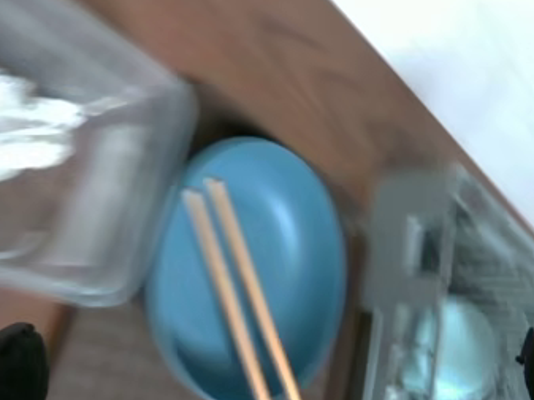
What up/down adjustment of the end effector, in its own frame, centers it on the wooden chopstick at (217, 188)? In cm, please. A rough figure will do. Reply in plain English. The up/down offset of the wooden chopstick at (217, 188) from the tool axis, in the gripper frame, is 13 centimetres down.
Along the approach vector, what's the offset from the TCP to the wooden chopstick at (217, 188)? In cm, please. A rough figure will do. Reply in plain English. The approach-axis offset between the TCP and the wooden chopstick at (217, 188) is 30 centimetres.
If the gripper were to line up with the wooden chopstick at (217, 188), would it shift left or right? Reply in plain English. In this image, the wooden chopstick at (217, 188) sits on the gripper's left.
